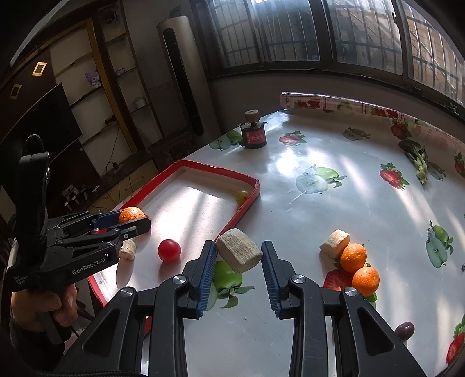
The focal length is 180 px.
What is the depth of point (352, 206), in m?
0.242
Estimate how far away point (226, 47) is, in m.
1.534
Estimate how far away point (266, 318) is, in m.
0.162
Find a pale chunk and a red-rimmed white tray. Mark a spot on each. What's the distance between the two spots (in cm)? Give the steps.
Pale chunk: at (238, 250), depth ≈ 11.3 cm
Red-rimmed white tray: at (189, 203), depth ≈ 31.3 cm
Gap in the image plane ≈ 9.0 cm
Depth gap = 31.3 - 11.3 = 20.0 cm
Straight-line distance = √(gap in the image plane² + depth gap²) = √(9.0² + 20.0²) = 21.9 cm
